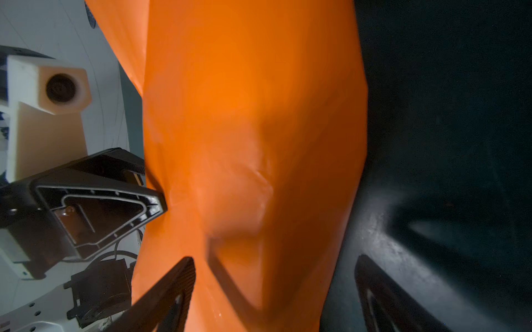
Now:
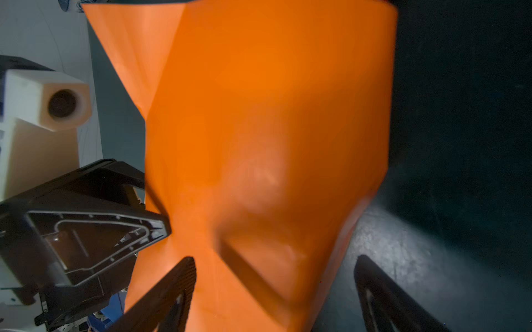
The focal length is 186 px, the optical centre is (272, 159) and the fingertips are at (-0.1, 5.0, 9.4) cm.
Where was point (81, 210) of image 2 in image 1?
[83, 186]
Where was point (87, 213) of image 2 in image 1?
[88, 188]
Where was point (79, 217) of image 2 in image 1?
[82, 192]
